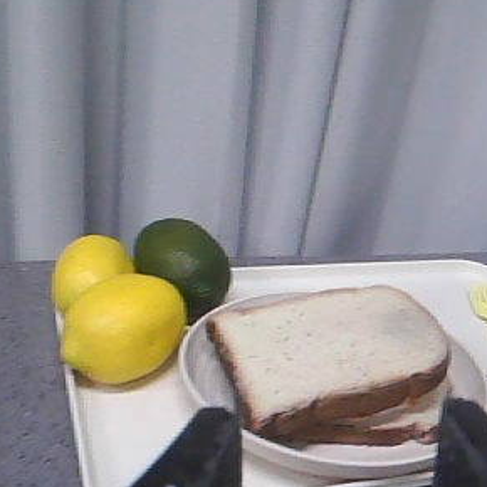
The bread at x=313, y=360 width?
131 mm, roughly.
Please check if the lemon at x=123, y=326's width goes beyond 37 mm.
yes
